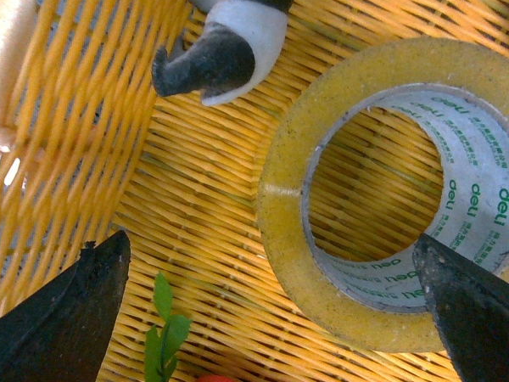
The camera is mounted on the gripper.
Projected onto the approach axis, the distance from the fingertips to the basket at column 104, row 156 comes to 5.1 centimeters.
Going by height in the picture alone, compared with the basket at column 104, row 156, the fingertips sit lower.
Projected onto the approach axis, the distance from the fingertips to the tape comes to 3.4 centimeters.
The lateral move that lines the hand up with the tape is 6.0 centimeters to the right.
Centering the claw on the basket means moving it 6.6 centimeters to the left and 0.5 centimeters up.
